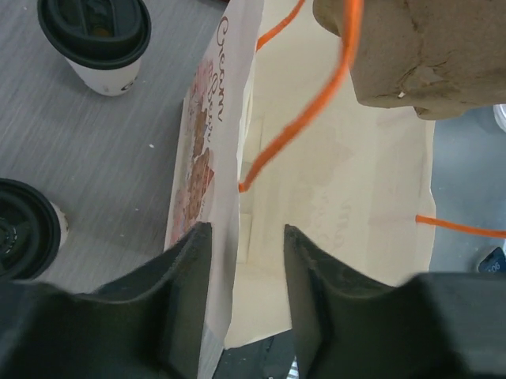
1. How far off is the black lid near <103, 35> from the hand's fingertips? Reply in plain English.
Close to 22.3 cm.
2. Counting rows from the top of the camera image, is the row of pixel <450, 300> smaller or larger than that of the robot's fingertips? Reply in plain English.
The row number is larger for pixel <450, 300>.
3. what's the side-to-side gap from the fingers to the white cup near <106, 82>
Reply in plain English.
Just about 14.7 cm to the left.
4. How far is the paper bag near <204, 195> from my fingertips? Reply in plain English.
It measures 5.9 cm.
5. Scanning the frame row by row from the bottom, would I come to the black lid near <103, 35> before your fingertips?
No.
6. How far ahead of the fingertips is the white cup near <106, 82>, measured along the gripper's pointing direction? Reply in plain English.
Approx. 20.9 cm.
